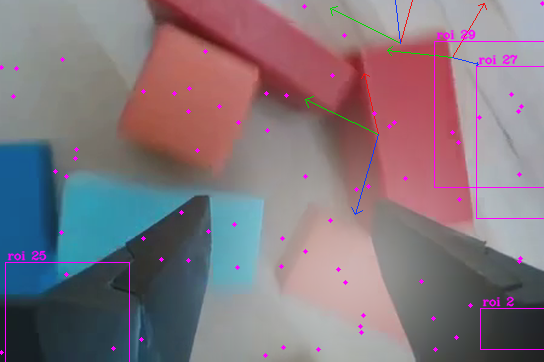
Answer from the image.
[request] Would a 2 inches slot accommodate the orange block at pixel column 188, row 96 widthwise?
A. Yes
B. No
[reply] A.
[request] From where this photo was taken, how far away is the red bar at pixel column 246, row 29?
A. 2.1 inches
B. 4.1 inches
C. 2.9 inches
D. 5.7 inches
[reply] B.
